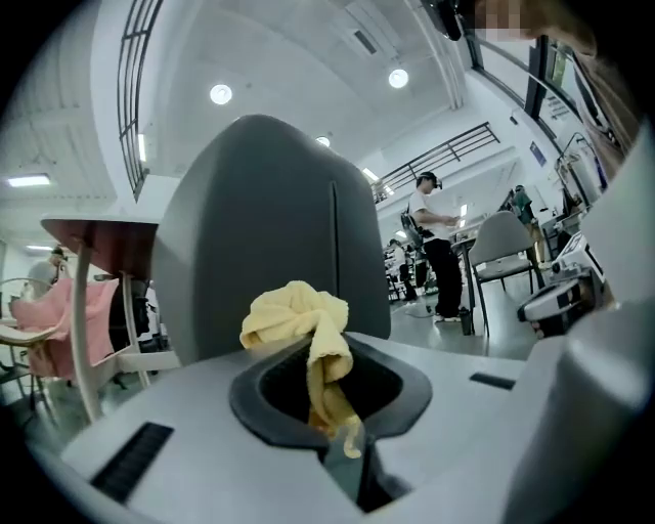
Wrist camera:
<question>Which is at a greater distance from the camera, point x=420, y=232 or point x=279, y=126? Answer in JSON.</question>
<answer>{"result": "point x=420, y=232"}</answer>
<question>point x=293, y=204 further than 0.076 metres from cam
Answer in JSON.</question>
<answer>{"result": true}</answer>
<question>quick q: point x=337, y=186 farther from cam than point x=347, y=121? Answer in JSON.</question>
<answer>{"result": false}</answer>
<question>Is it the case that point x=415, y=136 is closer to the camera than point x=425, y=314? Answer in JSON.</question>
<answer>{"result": false}</answer>
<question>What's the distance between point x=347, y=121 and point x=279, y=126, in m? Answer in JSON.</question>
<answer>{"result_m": 5.93}</answer>
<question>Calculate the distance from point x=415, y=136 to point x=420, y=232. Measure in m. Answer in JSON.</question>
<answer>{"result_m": 4.66}</answer>
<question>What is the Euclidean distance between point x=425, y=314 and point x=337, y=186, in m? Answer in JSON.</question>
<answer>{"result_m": 2.26}</answer>
